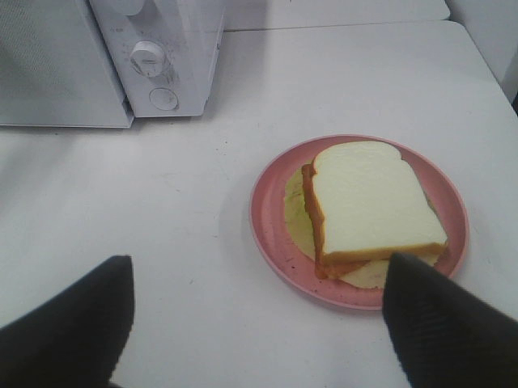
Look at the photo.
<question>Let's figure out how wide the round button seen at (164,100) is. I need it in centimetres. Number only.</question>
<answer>3.5</answer>
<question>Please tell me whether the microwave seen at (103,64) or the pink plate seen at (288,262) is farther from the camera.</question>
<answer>microwave</answer>
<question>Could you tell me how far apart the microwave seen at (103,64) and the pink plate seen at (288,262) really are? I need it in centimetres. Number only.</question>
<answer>31.2</answer>
